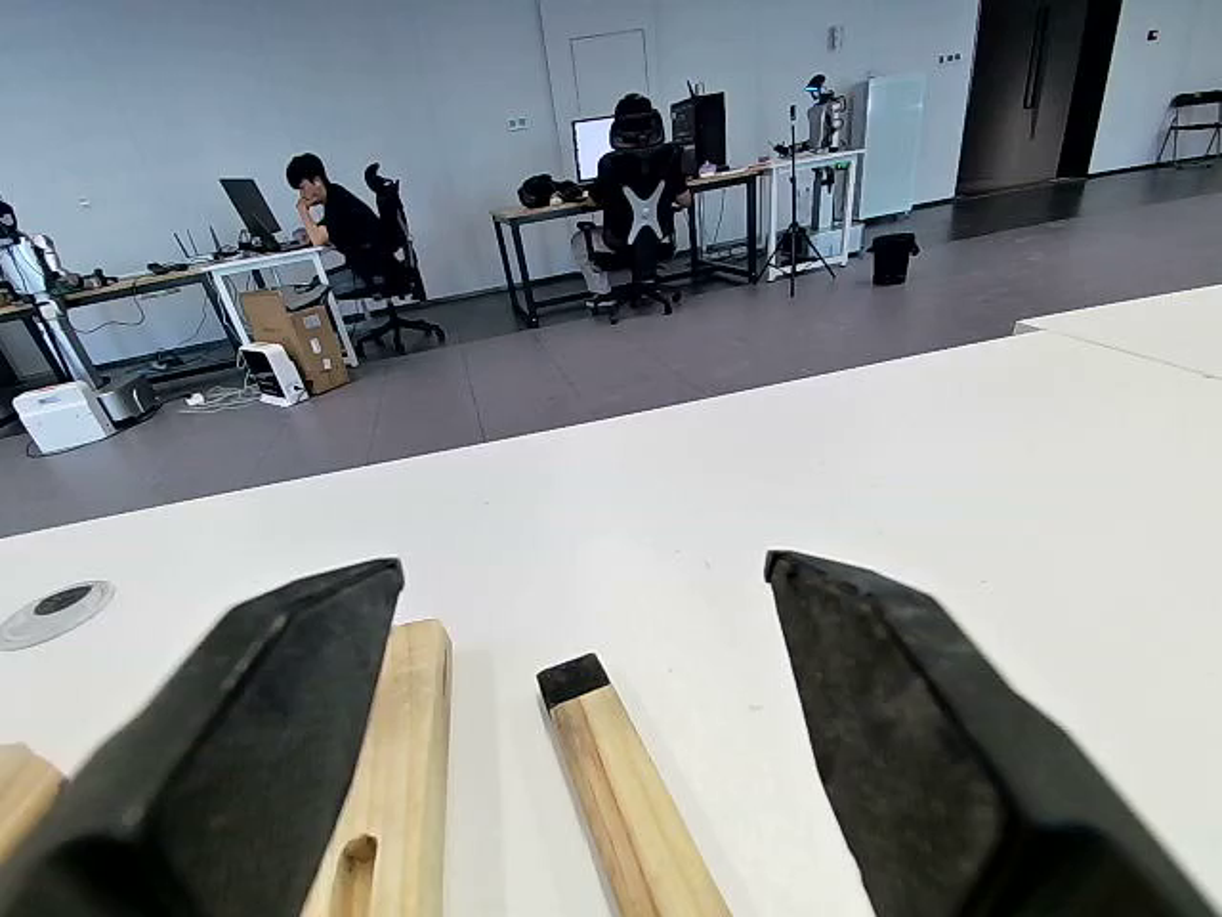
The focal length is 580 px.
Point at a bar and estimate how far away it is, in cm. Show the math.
Location: (623, 803)
Edge pixels: (583, 820), (661, 780)
Span in the image = sqrt((661 - 583)**2 + (820 - 780)**2) = 88 px
Real span ~ 2.7 cm
Distance from the camera = focal length * real span / span in the image = 580 * 2.7 / 88 = 17.8 cm
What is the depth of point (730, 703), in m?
0.208
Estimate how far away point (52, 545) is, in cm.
39.8
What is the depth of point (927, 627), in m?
0.065
